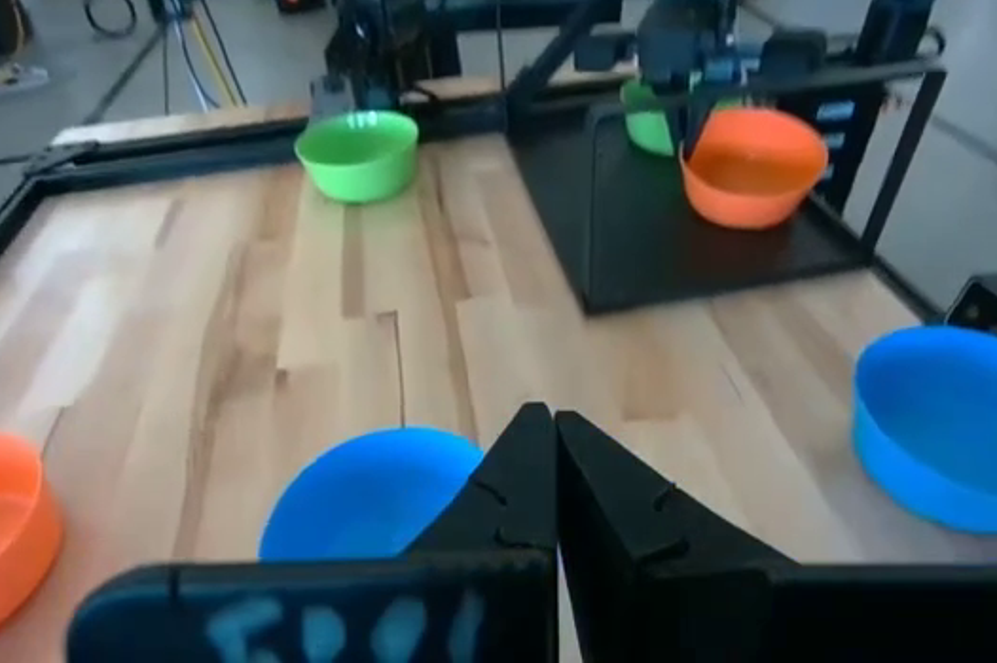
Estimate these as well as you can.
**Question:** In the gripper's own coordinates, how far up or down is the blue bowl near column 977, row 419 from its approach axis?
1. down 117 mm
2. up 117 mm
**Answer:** 1.

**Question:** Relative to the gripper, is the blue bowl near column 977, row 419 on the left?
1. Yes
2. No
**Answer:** 2.

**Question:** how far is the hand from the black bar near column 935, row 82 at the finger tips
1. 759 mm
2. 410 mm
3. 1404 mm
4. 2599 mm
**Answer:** 2.

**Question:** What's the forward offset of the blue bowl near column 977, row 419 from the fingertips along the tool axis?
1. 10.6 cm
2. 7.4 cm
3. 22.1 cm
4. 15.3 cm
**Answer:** 3.

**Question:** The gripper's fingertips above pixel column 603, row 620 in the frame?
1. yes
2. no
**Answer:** 1.

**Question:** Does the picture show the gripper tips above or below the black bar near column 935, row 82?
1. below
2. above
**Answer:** 1.

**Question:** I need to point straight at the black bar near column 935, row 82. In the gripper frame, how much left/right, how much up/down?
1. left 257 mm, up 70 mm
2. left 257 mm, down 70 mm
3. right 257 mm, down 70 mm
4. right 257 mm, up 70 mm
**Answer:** 4.

